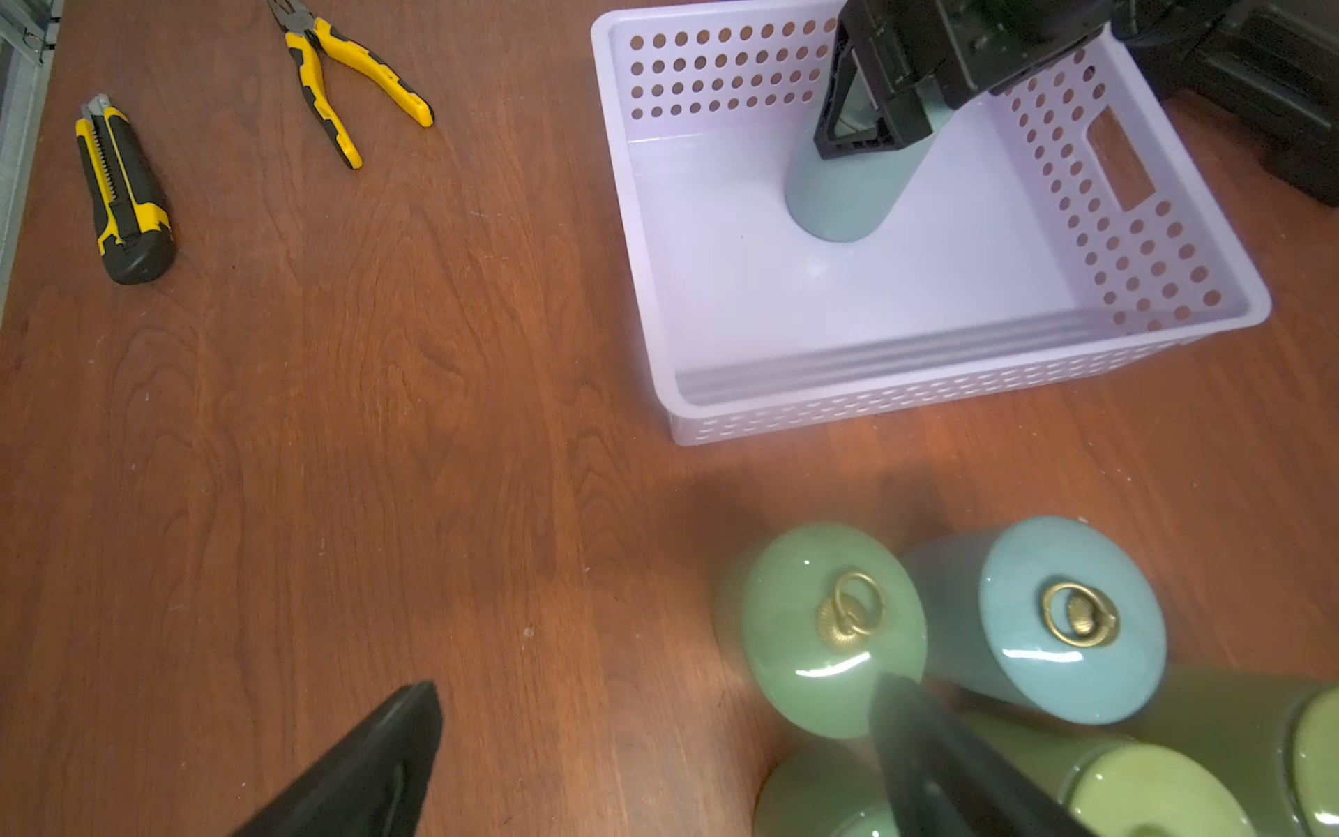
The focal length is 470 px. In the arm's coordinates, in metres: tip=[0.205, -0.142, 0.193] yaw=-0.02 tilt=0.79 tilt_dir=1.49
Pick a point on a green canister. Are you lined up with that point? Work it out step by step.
Green canister: at (820, 617)
Spot straight below the gripper: (641, 628)
Offset right in the image ≈ 0.069 m
Offset up in the image ≈ 0.009 m
Image right, in the arm's axes = (cos(yaw), sin(yaw)) = (cos(-0.02), sin(-0.02)) = (1.000, -0.020)
Image up, in the arm's axes = (-sin(yaw), cos(yaw)) = (0.020, 1.000)
Move = offset right × image right + offset up × image up = 0.069 × (1.000, -0.020) + 0.009 × (0.020, 1.000) = (0.069, 0.008) m
New position = tip + move = (0.205, -0.142) + (0.069, 0.008) = (0.274, -0.134) m
Distance to move = √(0.069² + 0.008²) = 0.069 m
Lined up (within 0.02 m)? 0.069 ≥ 0.02, so no
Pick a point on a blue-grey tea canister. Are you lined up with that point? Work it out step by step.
Blue-grey tea canister: at (1043, 614)
Spot straight below the gripper: (641, 628)
Offset right in the image ≈ 0.163 m
Offset up in the image ≈ 0.009 m
Image right, in the arm's axes = (cos(yaw), sin(yaw)) = (cos(-0.02), sin(-0.02)) = (1.000, -0.020)
Image up, in the arm's axes = (-sin(yaw), cos(yaw)) = (0.020, 1.000)
Move = offset right × image right + offset up × image up = 0.163 × (1.000, -0.020) + 0.009 × (0.020, 1.000) = (0.163, 0.006) m
New position = tip + move = (0.205, -0.142) + (0.163, 0.006) = (0.368, -0.136) m
Distance to move = √(0.163² + 0.006²) = 0.163 m
Lined up (within 0.02 m)? 0.163 ≥ 0.02, so no
